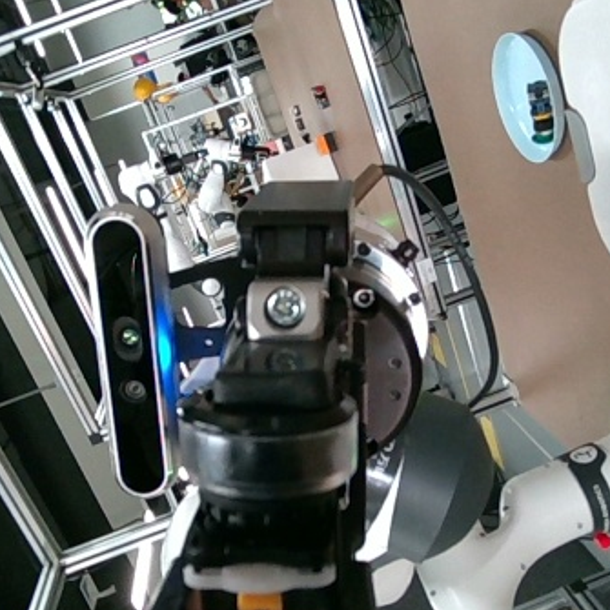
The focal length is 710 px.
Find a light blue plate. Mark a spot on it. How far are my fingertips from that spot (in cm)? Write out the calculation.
Where the fingertips would meet: pixel (275, 601), depth: about 16.4 cm
Light blue plate: pixel (521, 61), depth: about 97.1 cm
Ahead = object depth - fingertip depth = 97.1 - 16.4 = 80.7 cm
Right of the fingertips: about 28.8 cm
Down from the fingertips: about -45.4 cm
Straight-line distance = sqrt(ahead^2 + right^2 + down^2) = sqrt(80.7^2 + 28.8^2 + (-45.4)^2) = 97.0 cm
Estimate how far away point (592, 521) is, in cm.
97.0
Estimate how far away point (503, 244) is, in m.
1.387
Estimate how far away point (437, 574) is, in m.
0.891
